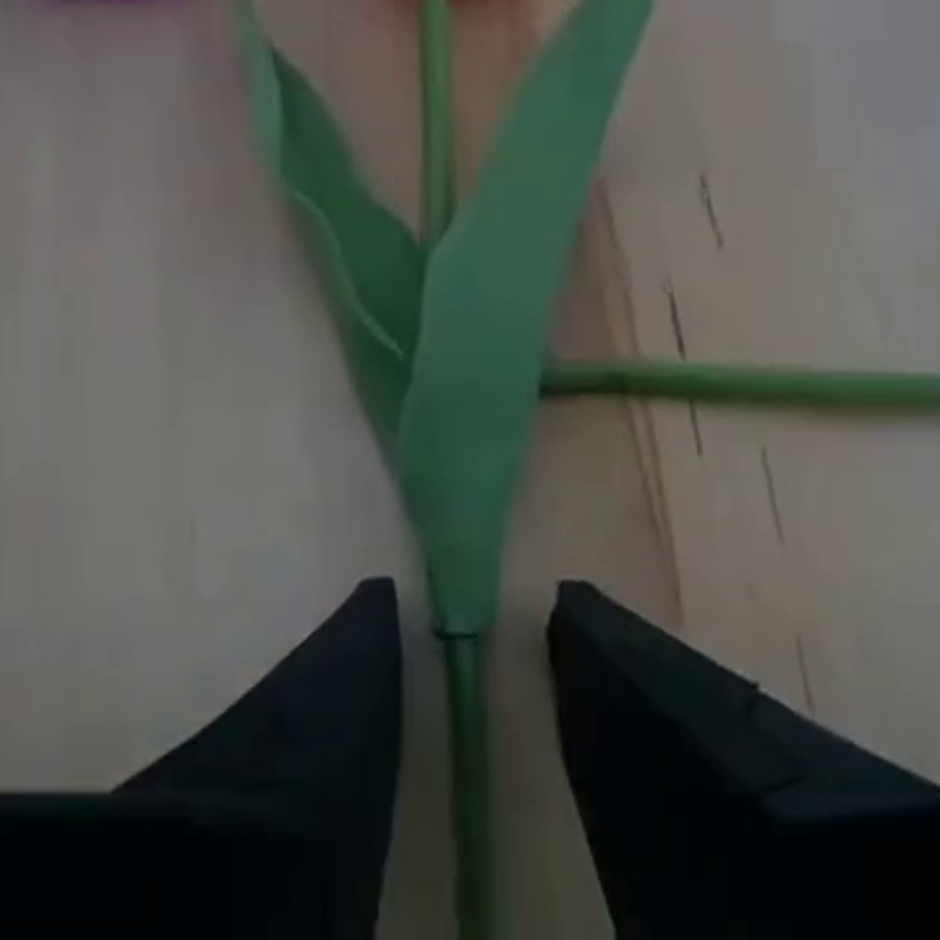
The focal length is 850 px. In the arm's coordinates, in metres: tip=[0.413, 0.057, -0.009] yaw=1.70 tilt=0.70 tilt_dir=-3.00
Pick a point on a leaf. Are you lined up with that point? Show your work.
Leaf: pixel (507, 246)
Spot straight below the gripper: (484, 619)
Offset right in the image ≈ 0.005 m
Offset up in the image ≈ 0.054 m
Image right, in the arm's axes = (cos(yaw), sin(yaw)) = (cos(1.70), sin(1.70)) = (-0.129, 0.992)
Image up, in the arm's axes = (-sin(yaw), cos(yaw)) = (-0.992, -0.129)
Move = offset right × image right + offset up × image up = 0.005 × (-0.129, 0.992) + 0.054 × (-0.992, -0.129) = (-0.054, -0.002) m
Goal = tip + move = (0.413, 0.057) + (-0.054, -0.002) = (0.359, 0.055) m
Distance to move = √((-0.054)² + (-0.002)²) = 0.054 m
Lined up (within 0.02 m)? 0.054 ≥ 0.02, so no
